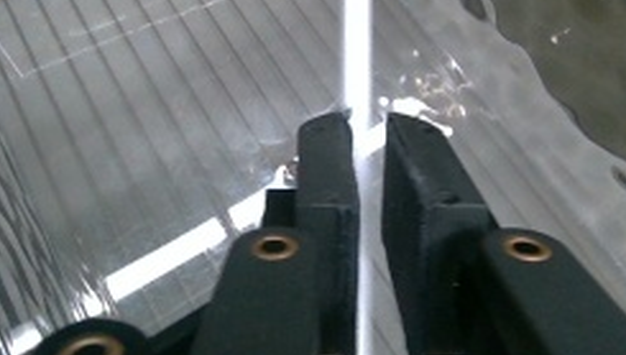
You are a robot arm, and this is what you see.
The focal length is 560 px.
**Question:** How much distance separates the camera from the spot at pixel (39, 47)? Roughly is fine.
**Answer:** Approx. 19 cm.

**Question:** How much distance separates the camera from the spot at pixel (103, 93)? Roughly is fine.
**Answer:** Approx. 19 cm.

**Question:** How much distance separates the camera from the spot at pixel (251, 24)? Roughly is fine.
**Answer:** Approx. 20 cm.

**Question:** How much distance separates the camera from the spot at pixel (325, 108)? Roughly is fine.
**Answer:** Approx. 19 cm.

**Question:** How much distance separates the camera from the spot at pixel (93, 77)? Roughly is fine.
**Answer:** Approx. 19 cm.

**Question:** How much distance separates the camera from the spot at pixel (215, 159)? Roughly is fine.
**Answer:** Approx. 18 cm.

